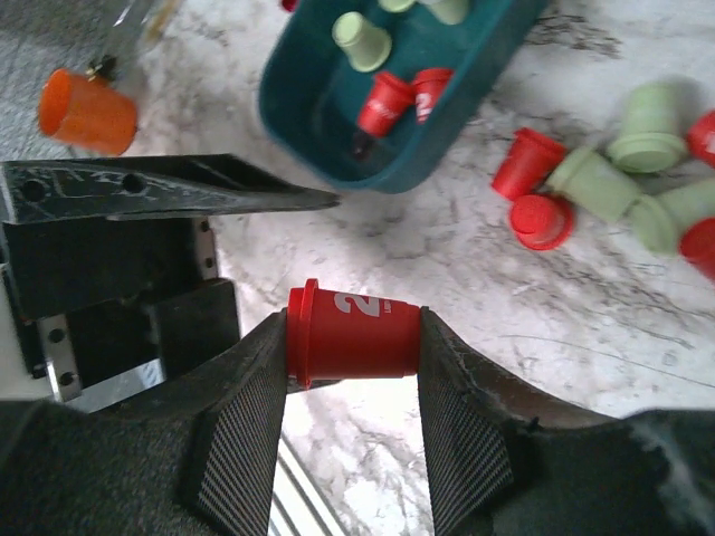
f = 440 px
Where along the depth axis is the surface at (657, 228), counting from the camera? (in centimetres) Leave out the unit.
Answer: 22.4
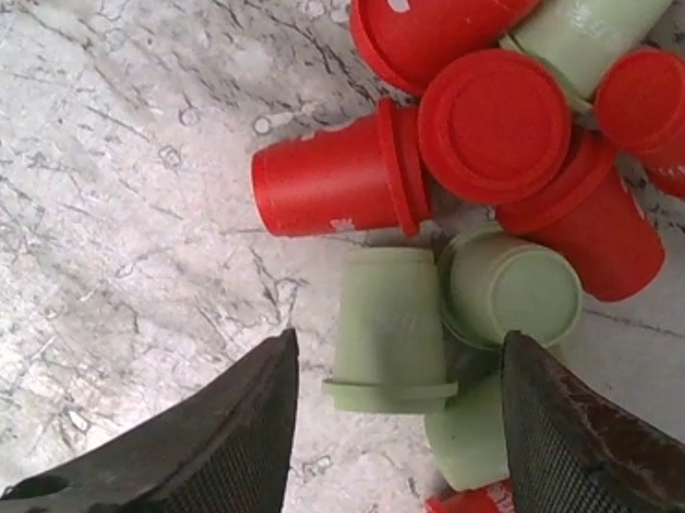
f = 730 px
Where along the depth axis is the surface at (52, 24), counting from the camera? (in centimetres) Leave out the unit.
Answer: 20.5
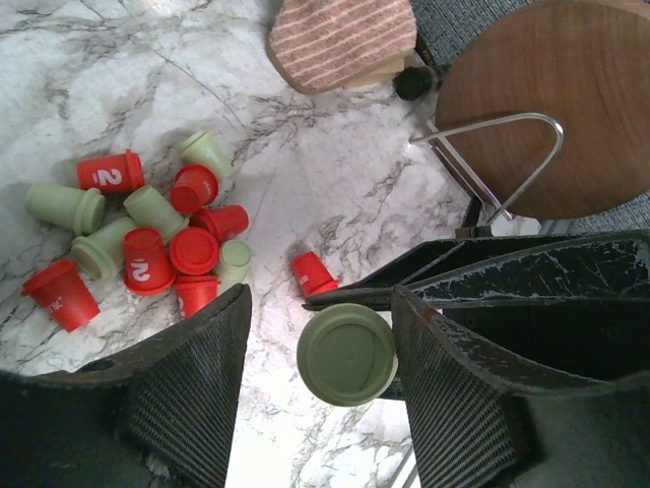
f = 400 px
Where along the depth axis is the surface at (500, 107), counting from the camera? (in centimetres) Leave out the unit.
Answer: 43.5
